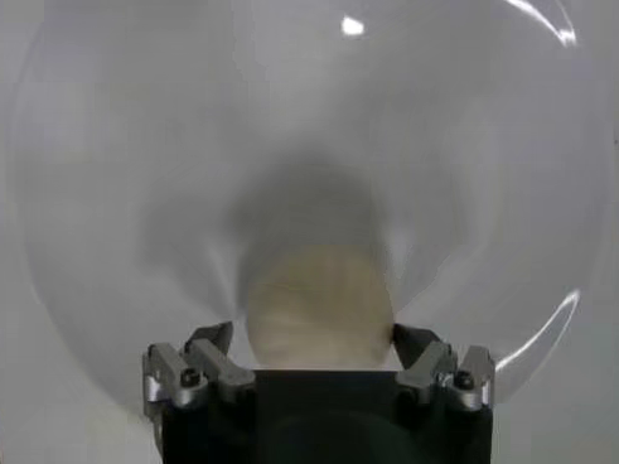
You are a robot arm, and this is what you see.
For this image, determine the depth of the spot at (121, 383).
8.8in.
what is distance between the spot at (121, 383) and the plate @ (139, 164)
4.8in.
Distance of the plate @ (139, 164) from the lens?
9.0in.
